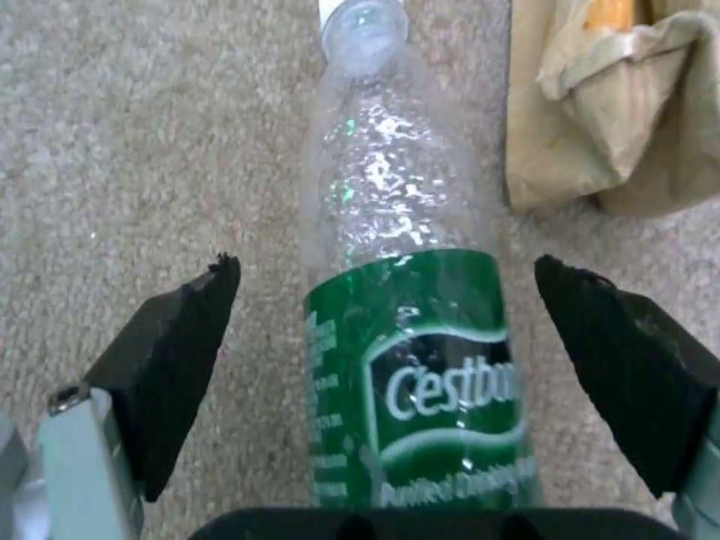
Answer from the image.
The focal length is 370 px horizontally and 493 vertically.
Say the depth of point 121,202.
Around 15.1 cm.

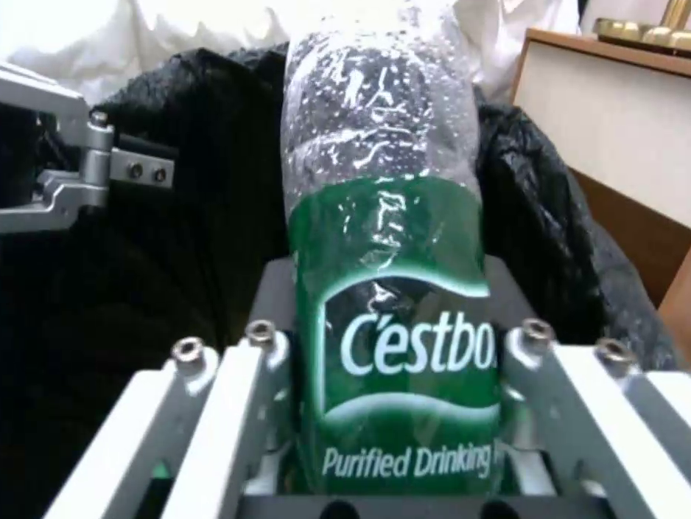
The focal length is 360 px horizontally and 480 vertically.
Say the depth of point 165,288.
Around 19.0 cm.

